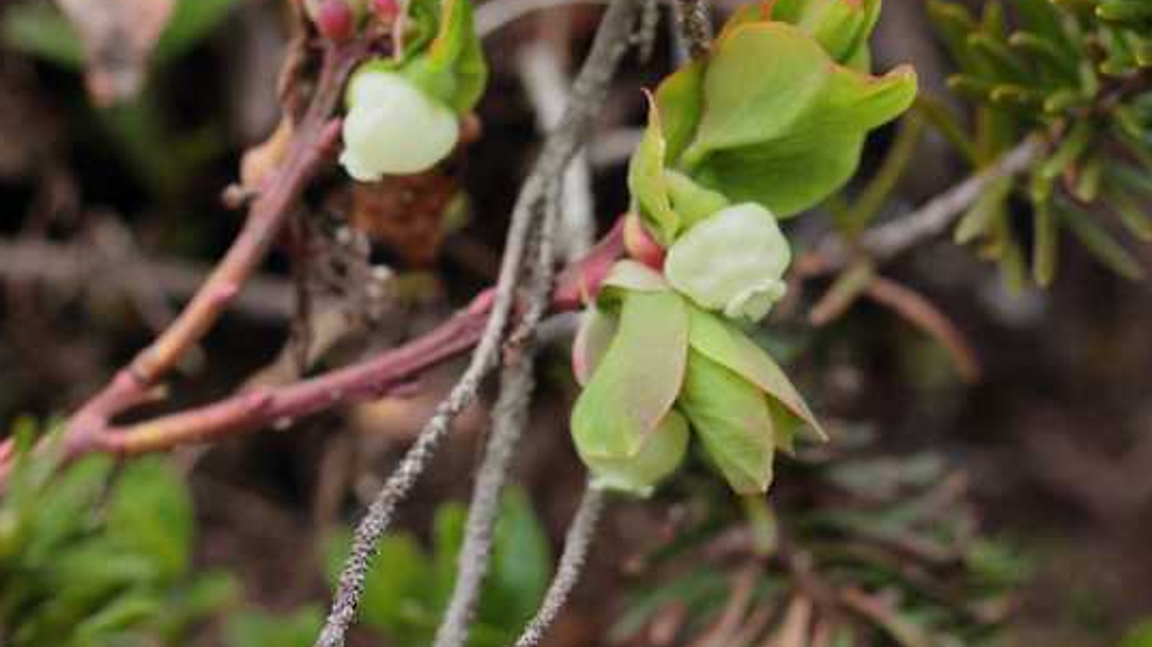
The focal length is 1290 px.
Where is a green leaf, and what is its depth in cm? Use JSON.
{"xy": [785, 119], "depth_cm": 6.9}
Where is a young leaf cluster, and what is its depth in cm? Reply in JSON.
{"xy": [731, 213], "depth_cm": 6.7}
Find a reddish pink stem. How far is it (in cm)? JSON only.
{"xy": [173, 430], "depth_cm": 8.2}
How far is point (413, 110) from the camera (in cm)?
7.3
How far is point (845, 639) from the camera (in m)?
0.100
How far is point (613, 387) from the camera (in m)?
0.069
